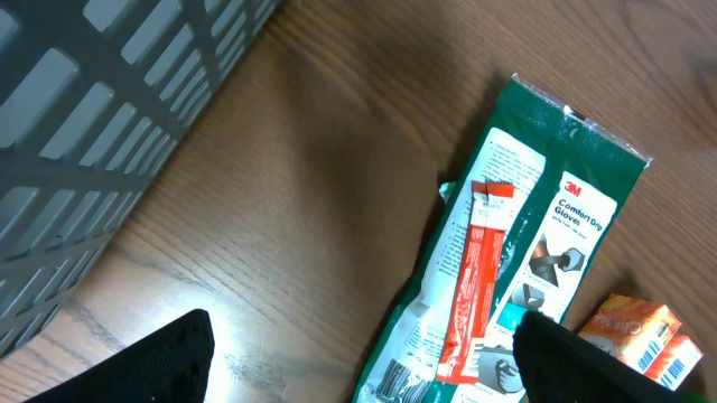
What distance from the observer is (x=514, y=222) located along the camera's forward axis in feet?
0.898

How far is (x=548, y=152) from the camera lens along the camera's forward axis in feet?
0.908

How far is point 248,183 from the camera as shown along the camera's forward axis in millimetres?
271

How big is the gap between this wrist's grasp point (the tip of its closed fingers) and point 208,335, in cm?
4.2

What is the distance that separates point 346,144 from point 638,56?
1.017ft

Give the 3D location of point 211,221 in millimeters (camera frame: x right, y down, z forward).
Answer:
(-109, 14, 265)

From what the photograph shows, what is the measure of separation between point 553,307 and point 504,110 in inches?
6.25

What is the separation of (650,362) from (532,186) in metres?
0.167

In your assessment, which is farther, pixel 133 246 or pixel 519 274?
pixel 519 274

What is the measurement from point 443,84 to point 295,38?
0.417 ft

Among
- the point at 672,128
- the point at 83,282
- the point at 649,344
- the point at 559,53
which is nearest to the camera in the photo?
the point at 83,282

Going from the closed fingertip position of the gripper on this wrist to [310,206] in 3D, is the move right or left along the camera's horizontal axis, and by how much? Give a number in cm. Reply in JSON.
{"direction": "left", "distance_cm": 3.8}

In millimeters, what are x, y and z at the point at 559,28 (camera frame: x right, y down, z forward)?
(186, -163, 338)

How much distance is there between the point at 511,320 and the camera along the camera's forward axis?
0.922 feet

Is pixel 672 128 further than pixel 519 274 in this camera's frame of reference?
Yes

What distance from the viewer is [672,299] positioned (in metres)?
0.353

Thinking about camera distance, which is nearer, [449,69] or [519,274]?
[519,274]

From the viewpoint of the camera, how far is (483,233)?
26.6 cm

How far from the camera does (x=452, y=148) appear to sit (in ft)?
1.013

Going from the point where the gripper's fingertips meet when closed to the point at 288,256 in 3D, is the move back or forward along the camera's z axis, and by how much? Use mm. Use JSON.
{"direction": "forward", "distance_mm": 180}

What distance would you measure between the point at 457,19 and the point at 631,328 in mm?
295

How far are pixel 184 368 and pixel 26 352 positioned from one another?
241 mm

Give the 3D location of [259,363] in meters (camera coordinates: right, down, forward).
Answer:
(-0.076, 0.120, 0.268)

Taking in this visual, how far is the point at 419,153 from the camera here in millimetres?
302

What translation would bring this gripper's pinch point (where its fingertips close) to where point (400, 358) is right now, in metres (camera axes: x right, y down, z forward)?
(0.031, 0.085, 0.179)

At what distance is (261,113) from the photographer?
27.6cm

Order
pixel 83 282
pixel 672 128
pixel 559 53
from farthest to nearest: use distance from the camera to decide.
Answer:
pixel 672 128
pixel 559 53
pixel 83 282
